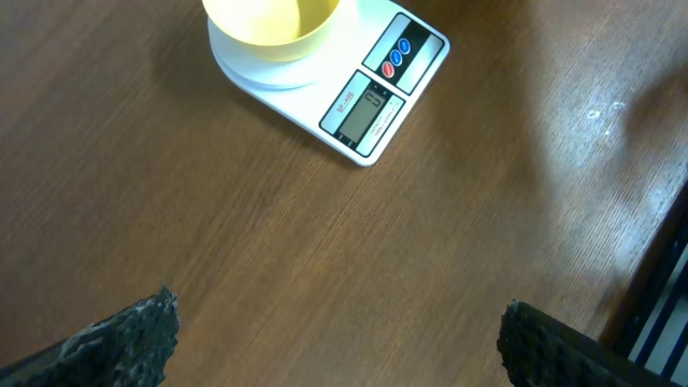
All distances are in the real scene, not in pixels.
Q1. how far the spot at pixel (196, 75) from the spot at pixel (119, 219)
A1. 6.4 inches

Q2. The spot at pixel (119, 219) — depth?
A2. 13.2 inches

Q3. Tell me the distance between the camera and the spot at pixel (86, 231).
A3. 13.2 inches

